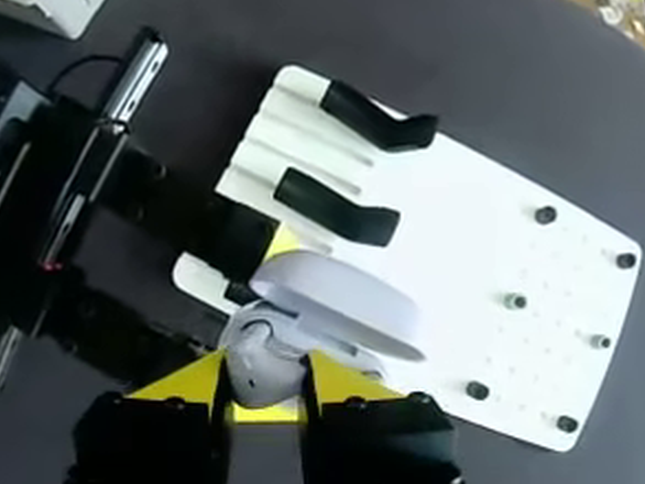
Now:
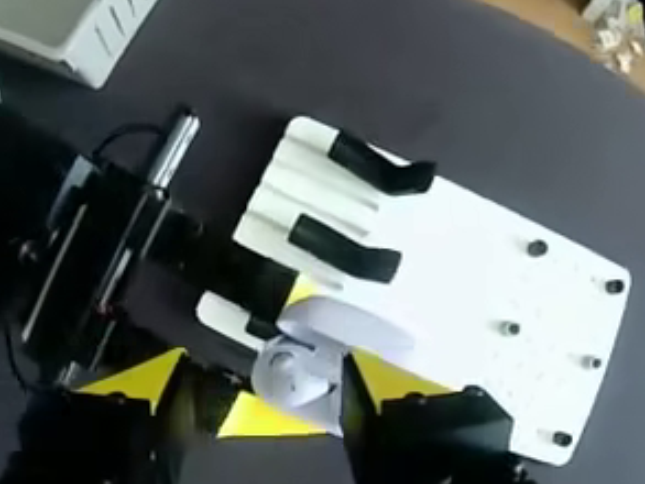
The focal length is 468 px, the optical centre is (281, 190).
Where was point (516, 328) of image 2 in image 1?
[522, 302]
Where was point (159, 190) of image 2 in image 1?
[117, 124]
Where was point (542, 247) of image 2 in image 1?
[551, 214]
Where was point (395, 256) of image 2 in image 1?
[392, 216]
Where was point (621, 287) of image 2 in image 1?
[633, 261]
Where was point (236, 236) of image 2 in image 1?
[219, 191]
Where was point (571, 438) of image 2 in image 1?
[576, 423]
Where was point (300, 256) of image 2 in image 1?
[288, 214]
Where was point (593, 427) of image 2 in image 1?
[599, 412]
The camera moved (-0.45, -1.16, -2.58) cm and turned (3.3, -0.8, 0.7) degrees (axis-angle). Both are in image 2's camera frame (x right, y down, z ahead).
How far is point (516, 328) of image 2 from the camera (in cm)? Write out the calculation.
In image 1: (522, 302)
Lens distortion: too large to triangulate
Depth by eye: about 27.8 cm
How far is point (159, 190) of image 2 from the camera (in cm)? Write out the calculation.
In image 1: (117, 124)
Lens distortion: too large to triangulate
Depth by eye: about 15.8 cm
